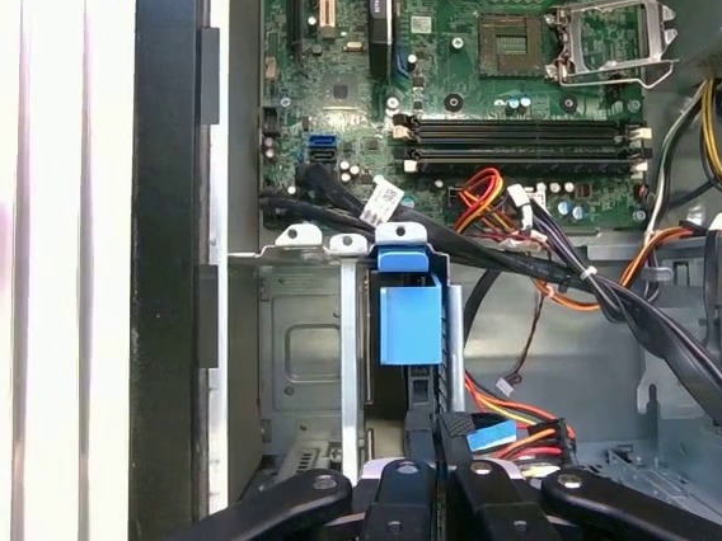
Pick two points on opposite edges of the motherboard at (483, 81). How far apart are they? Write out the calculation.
Physical size ~ 22.9 cm
Opposite edges: (263, 81), (634, 81)
Apparent size = 634 - 263 = 371 px
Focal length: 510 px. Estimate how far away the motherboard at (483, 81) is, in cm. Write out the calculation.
Depth = focal length * physical size / apparent size = 510 * 22.9 / 371 = 31.5 cm
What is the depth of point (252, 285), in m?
0.297
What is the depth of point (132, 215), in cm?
15.0
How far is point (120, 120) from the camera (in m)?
0.325
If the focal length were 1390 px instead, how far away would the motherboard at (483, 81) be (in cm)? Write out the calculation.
Depth = focal length * physical size / apparent size = 1390 * 22.9 / 371 = 85.8 cm
